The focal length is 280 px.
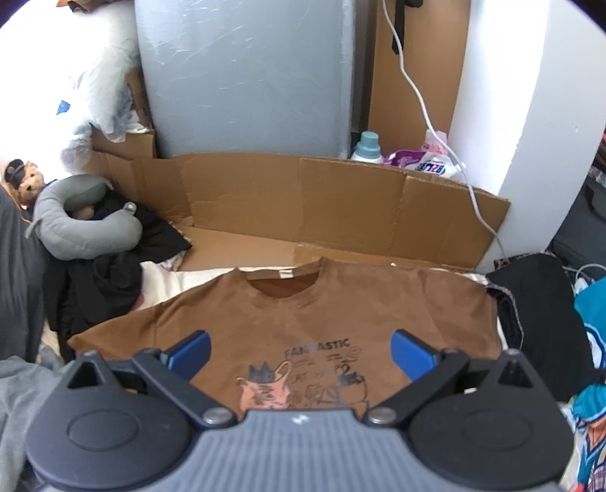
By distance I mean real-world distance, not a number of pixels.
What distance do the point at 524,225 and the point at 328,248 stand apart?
44.9cm

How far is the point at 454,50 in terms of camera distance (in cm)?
45.4

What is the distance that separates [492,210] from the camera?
1.493 feet

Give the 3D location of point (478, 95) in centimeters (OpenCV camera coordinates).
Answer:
(38.6, -37.6, 44.0)

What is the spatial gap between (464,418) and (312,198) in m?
0.534

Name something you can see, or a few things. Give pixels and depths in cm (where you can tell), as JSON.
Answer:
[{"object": "grey neck pillow", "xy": [80, 223], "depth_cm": 41.8}, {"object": "white cable", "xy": [419, 98]}, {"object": "cardboard wall", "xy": [322, 201], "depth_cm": 55.5}, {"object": "brown T-shirt", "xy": [303, 318], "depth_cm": 49.5}]

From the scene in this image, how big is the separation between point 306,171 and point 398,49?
379 millimetres

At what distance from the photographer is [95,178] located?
1.752 feet

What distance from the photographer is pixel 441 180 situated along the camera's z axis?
0.469 m

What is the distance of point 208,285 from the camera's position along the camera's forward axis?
51.8 cm

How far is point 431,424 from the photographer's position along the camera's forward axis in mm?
52

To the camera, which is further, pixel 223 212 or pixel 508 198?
pixel 223 212

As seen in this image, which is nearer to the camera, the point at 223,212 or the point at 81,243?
the point at 81,243

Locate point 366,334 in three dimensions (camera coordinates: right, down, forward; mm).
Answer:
(113, 118, 473)

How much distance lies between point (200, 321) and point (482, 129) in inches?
26.94

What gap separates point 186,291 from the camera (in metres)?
0.505

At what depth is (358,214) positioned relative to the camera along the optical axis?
556mm
